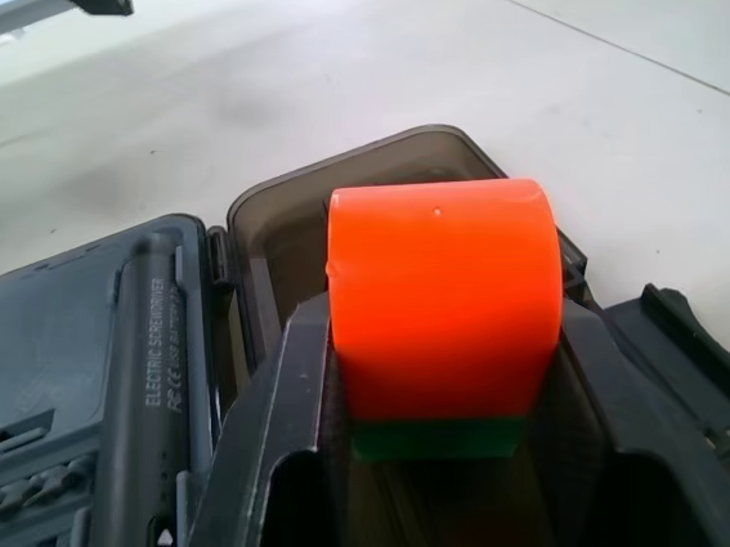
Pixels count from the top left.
Query: Relative to the camera, is the block near [444, 297] nearer than the surface at [280, 203]?
Result: yes
Query: depth from camera for the surface at [406, 306]
No need to be exact. Say it as you would aloud.
Result: seven centimetres
Query: closer to camera: the surface at [142, 278] or the surface at [321, 314]?
Result: the surface at [321, 314]
Query: Determine the distance from the surface at [677, 256] to the surface at [321, 314]. No need to be exact. Say it as you would aloud.
Result: eleven centimetres
Query: Less than 10 centimetres between the lens and the surface at [492, 294]?
Result: yes
Query: The block near [444, 297] and the surface at [142, 278]: distance? No need to be exact. Say it as you would aloud.
Result: nine centimetres
Query: Say which is nearer to the lens: the surface at [482, 380] or the surface at [677, 256].
Result: the surface at [482, 380]
